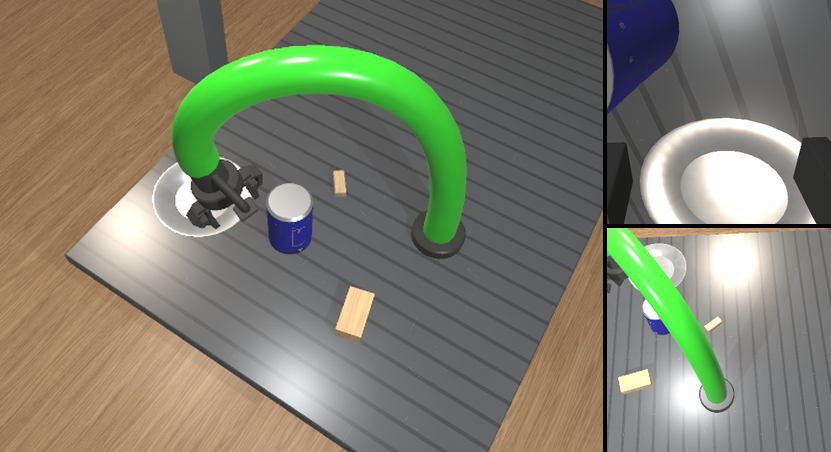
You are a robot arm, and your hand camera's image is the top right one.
- the plate approach depth from the jaw tips: 93 mm
- TCP vertical move in camera frame for the plate: Down
- the plate L-R distance from jaws: 32 mm right
